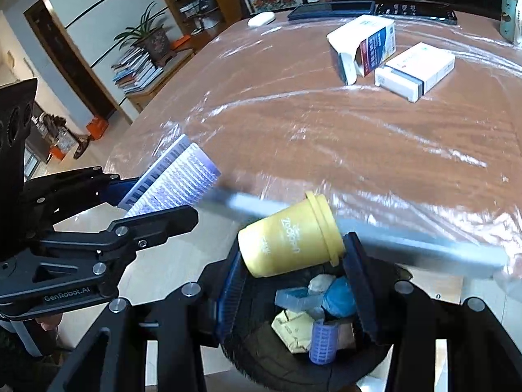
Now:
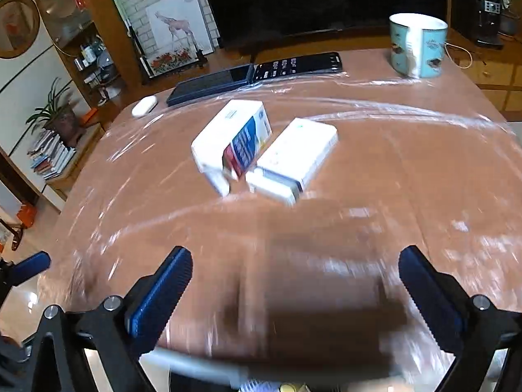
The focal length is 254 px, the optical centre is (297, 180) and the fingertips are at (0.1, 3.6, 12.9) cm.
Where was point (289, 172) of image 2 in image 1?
[415, 74]
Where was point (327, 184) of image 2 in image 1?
[444, 95]
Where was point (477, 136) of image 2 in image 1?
out of view
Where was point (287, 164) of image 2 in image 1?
[413, 68]
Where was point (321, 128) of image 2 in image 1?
[443, 53]
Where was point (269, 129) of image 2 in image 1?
[394, 46]
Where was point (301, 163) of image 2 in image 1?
[426, 71]
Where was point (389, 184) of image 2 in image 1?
[496, 110]
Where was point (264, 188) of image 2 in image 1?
[391, 82]
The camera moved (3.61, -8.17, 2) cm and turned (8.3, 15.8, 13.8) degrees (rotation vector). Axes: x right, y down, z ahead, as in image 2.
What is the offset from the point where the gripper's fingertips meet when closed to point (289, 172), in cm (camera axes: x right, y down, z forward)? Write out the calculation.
Match in image 1: (415, 74)
Lens distortion: too large to triangulate
Depth ~ 23.2 cm
Right of the camera = (x - centre x) * depth / focal length = (289 - 297) * 23.2 / 254 = -0.7 cm
Down from the camera = (y - centre y) * depth / focal length = (172 - 180) * 23.2 / 254 = -0.7 cm
From the fingertips = (right, down, depth) - fingertips = (-0.7, -0.7, 23.2) - (0.1, 3.6, 12.9) = (-0.8, -4.3, 10.3) cm
Between the fingers? no
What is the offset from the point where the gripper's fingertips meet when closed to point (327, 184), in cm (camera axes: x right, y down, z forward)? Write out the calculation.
Match in image 1: (444, 95)
Lens distortion: too large to triangulate
Depth ~ 23.8 cm
Right of the camera = (x - centre x) * depth / focal length = (327 - 297) * 23.8 / 254 = 2.8 cm
Down from the camera = (y - centre y) * depth / focal length = (184 - 180) * 23.8 / 254 = 0.4 cm
From the fingertips = (right, down, depth) - fingertips = (2.8, 0.4, 23.8) - (0.1, 3.6, 12.9) = (2.7, -3.2, 10.9) cm
Between the fingers? no
